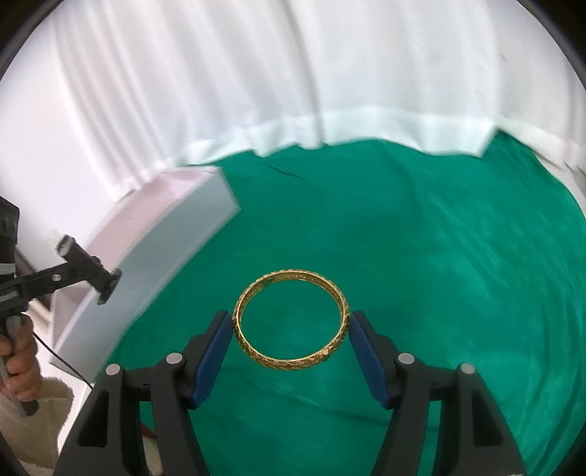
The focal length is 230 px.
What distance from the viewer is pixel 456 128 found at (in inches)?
12.82

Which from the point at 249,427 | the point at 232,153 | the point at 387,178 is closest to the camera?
the point at 249,427

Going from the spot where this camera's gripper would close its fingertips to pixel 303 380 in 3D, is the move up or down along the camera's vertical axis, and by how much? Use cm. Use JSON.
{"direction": "down", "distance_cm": 8.7}

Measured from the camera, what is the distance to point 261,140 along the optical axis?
0.562 meters

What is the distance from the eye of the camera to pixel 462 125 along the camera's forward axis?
0.314 metres

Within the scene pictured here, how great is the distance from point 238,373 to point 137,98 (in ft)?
2.985

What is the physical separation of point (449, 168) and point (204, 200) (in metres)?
0.465

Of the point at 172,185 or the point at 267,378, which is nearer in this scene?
the point at 267,378

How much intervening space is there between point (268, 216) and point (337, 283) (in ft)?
0.607

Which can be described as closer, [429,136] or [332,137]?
[429,136]

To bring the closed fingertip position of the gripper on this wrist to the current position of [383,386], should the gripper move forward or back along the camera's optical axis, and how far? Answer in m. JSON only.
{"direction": "back", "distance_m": 0.063}

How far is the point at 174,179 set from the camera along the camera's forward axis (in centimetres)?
46.6

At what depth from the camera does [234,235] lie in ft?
1.221

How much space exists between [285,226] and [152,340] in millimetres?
268

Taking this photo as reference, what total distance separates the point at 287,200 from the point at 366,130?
279 millimetres

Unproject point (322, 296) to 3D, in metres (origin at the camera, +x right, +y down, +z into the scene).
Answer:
(0.036, 0.052, 0.246)

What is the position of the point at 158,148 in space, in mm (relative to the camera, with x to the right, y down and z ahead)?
(-521, -396, 709)

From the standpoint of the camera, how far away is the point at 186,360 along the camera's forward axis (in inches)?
2.88

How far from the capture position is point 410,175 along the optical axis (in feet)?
1.124

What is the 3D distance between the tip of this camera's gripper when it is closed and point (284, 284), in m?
0.144

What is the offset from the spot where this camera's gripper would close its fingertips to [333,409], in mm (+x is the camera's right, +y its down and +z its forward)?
(37, 104, 30)

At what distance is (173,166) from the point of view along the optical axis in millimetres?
733

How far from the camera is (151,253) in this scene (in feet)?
1.032

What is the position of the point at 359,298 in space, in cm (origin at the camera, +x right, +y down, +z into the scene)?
(7.3, 5.2, 23.0)

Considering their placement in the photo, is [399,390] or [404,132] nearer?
[399,390]

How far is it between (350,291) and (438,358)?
4.81 inches

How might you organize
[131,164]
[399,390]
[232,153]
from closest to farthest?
1. [399,390]
2. [232,153]
3. [131,164]
